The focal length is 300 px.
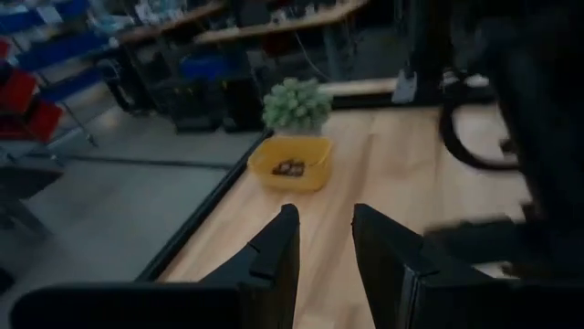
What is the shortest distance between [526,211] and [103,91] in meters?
5.444

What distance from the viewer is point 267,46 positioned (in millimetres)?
3399

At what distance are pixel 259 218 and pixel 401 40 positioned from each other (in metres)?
3.523

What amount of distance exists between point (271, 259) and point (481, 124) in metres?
0.649

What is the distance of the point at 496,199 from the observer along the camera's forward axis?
429 millimetres

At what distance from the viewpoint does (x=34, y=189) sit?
289.5 cm

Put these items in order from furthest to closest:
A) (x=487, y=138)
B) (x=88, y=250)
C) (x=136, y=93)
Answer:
(x=136, y=93)
(x=88, y=250)
(x=487, y=138)

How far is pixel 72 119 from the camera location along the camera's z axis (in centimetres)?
358.5

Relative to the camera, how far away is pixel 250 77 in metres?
2.425

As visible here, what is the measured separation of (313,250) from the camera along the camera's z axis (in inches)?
17.23

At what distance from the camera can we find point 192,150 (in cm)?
274.6

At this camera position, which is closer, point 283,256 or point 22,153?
point 283,256

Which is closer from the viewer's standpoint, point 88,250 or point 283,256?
point 283,256

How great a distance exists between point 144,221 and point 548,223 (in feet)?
7.377

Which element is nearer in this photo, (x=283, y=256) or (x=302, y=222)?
(x=283, y=256)

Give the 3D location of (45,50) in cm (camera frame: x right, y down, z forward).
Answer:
(-303.6, -142.0, 357.2)

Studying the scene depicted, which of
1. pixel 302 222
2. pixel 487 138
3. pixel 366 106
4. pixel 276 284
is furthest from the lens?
pixel 366 106

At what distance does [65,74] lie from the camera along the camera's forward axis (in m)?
3.755

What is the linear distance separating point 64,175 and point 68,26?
2.267 metres

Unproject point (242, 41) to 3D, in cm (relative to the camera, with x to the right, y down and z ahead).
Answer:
(-60.2, -146.2, 343.5)

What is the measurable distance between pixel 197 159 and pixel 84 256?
3.513ft

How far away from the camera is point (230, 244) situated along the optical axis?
0.491 meters

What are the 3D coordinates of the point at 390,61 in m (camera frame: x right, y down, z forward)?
(1.008, -1.104, 3.087)
